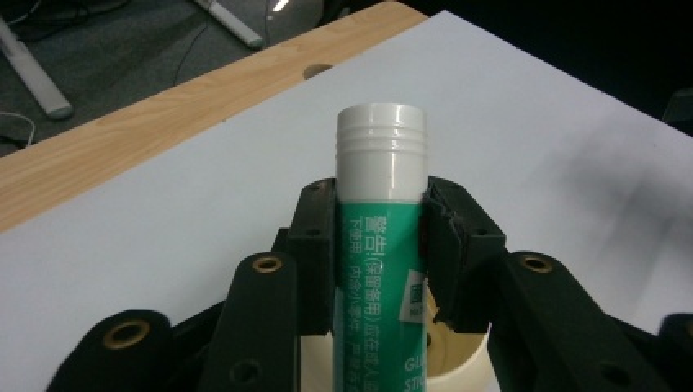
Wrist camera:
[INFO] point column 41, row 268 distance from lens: 234 millimetres
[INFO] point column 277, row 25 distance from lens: 1658 millimetres
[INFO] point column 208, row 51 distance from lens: 1459 millimetres
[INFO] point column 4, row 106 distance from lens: 1136 millimetres
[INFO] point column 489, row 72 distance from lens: 456 millimetres
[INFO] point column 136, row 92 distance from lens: 1262 millimetres
